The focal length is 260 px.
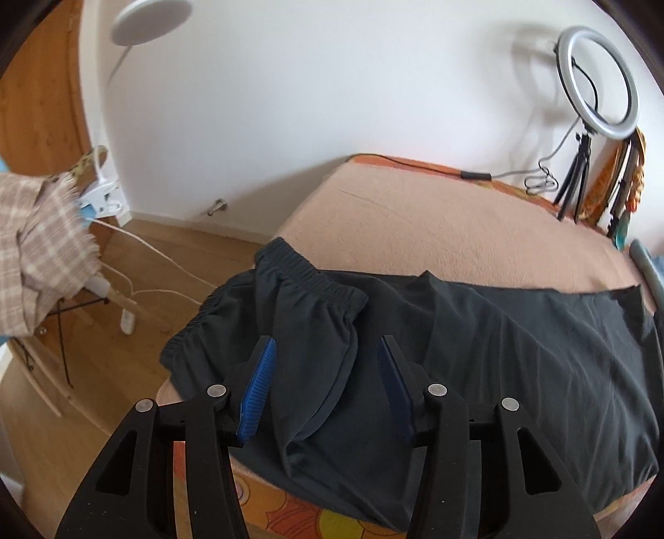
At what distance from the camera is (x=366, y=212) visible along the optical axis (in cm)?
32.3

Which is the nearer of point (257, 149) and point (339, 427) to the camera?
point (339, 427)

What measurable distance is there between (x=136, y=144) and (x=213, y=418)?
3.676 ft

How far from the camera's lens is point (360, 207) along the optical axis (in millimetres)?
331

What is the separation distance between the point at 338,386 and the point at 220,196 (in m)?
0.775

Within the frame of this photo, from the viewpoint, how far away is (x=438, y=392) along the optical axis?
0.071 m

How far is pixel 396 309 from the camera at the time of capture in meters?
0.185

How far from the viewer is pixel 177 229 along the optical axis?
911 millimetres

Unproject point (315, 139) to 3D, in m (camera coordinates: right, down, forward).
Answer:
(-0.030, -0.317, 0.545)

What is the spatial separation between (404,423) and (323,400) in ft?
0.282

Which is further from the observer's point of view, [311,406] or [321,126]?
[321,126]

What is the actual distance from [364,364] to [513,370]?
11.8 centimetres

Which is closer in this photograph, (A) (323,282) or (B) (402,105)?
(A) (323,282)

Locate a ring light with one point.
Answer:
(597, 83)

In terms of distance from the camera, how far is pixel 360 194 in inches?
14.10

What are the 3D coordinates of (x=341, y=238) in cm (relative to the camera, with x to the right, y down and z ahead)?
(1.4, -3.9, 28.0)

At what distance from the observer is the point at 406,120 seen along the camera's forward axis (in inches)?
17.66

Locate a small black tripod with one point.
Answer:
(575, 182)

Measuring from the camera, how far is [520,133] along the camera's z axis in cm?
36.0

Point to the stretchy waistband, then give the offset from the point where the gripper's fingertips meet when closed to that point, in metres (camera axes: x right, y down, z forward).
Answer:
(315, 277), offset (-0.010, -0.031, 0.077)
